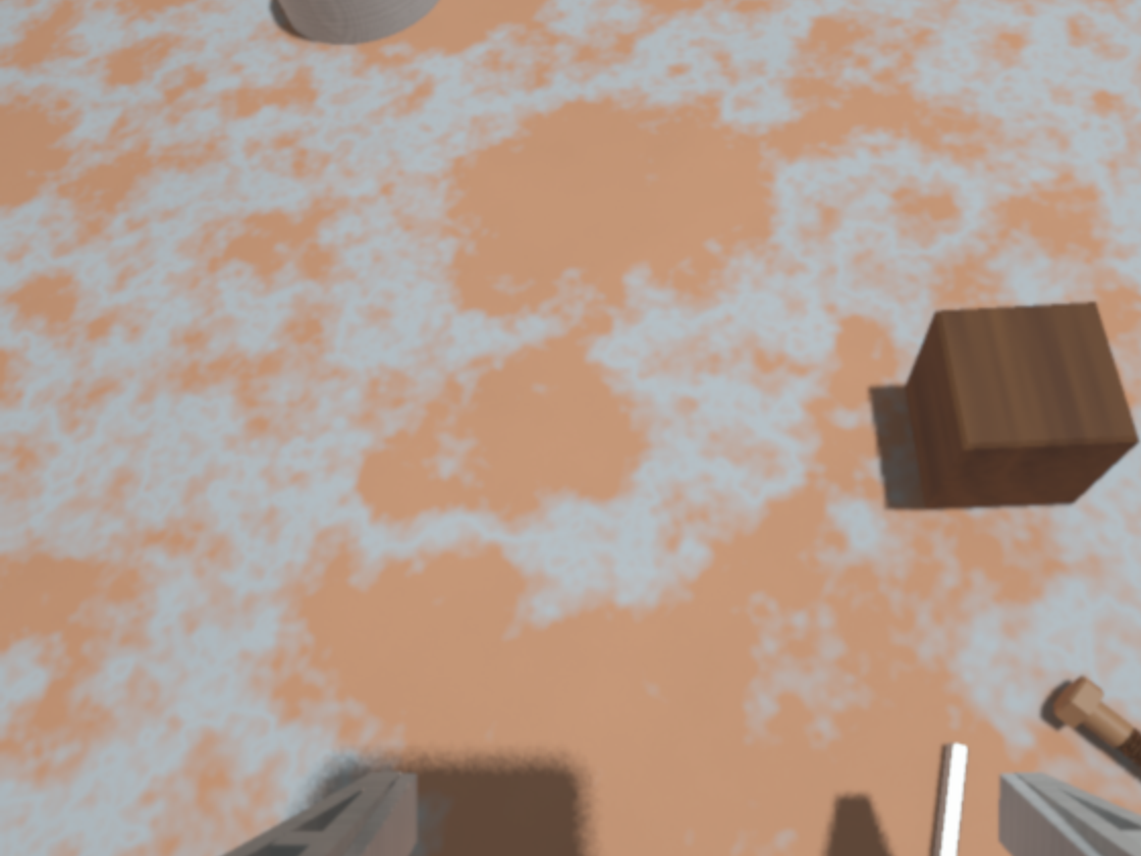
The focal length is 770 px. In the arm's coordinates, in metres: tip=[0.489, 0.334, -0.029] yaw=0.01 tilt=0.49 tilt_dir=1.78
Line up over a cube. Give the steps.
Cube: pixel (1015, 406)
Spot straight below the gripper: (714, 814)
Gap right in the image ≈ 0.064 m
Gap up in the image ≈ 0.074 m
Image right, in the arm's axes = (cos(yaw), sin(yaw)) = (cos(0.01), sin(0.01)) = (1.000, 0.010)
Image up, in the arm's axes = (-sin(yaw), cos(yaw)) = (-0.010, 1.000)
Move = gap right × image right + gap up × image up = 0.064 × (1.000, 0.010) + 0.074 × (-0.010, 1.000) = (0.063, 0.075) m
New position = tip + move = (0.489, 0.334) + (0.063, 0.075) = (0.552, 0.409) m
Distance to move = √(0.063² + 0.075²) = 0.098 m
Lined up already (within 0.02 m)? 0.098 ≥ 0.02, so no
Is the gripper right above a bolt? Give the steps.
Bolt: pixel (1115, 730)
Spot straight below the gripper: (714, 814)
Gap right in the image ≈ 0.080 m
Gap up in the image ≈ 0.015 m
Image right, in the arm's axes = (cos(yaw), sin(yaw)) = (cos(0.01), sin(0.01)) = (1.000, 0.010)
Image up, in the arm's axes = (-sin(yaw), cos(yaw)) = (-0.010, 1.000)
Move = gap right × image right + gap up × image up = 0.080 × (1.000, 0.010) + 0.015 × (-0.010, 1.000) = (0.080, 0.016) m
New position = tip + move = (0.489, 0.334) + (0.080, 0.016) = (0.569, 0.350) m
Distance to move = √(0.080² + 0.016²) = 0.082 m
Lined up (within 0.02 m)? 0.082 ≥ 0.02, so no
